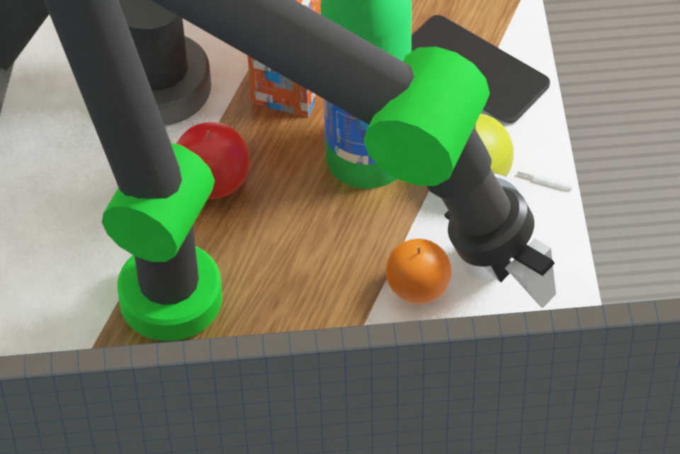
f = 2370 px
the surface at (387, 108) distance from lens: 191 centimeters
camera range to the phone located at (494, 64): 253 centimeters
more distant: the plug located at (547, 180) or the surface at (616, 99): the surface at (616, 99)
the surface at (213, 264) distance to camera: 234 centimeters
